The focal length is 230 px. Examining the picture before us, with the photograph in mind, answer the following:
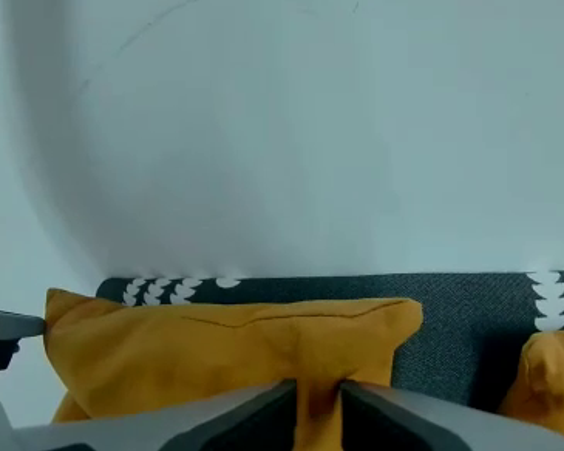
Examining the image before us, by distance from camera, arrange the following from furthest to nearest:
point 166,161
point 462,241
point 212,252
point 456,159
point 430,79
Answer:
point 212,252 > point 166,161 > point 462,241 > point 456,159 > point 430,79

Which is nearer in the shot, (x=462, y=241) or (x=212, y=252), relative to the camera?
(x=462, y=241)

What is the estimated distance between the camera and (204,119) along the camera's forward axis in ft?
0.687

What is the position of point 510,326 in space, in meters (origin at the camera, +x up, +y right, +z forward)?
(-0.094, 0.232, 0.155)

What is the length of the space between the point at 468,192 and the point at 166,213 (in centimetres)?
33.3

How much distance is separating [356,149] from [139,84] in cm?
21.4

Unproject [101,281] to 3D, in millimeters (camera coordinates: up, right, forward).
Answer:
(-114, -428, 474)

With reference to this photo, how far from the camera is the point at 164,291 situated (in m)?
0.346

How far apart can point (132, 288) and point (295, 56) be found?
16.97 inches

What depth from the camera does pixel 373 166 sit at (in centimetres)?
18.6

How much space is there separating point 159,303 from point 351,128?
1.155ft

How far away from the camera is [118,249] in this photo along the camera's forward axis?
377 mm

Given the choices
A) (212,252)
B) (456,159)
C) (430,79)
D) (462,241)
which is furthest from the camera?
(212,252)

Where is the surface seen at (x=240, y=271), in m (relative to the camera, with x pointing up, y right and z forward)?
(-0.060, -0.057, 0.309)

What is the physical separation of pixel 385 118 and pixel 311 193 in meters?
0.091

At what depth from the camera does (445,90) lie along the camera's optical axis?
0.137 meters

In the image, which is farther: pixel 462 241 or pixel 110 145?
pixel 110 145

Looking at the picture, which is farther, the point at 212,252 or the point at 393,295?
the point at 212,252

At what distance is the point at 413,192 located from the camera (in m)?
0.186

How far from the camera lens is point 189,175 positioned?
9.79 inches

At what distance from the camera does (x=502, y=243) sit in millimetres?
173

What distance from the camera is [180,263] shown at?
34.3 centimetres

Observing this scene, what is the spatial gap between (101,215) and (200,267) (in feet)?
0.626
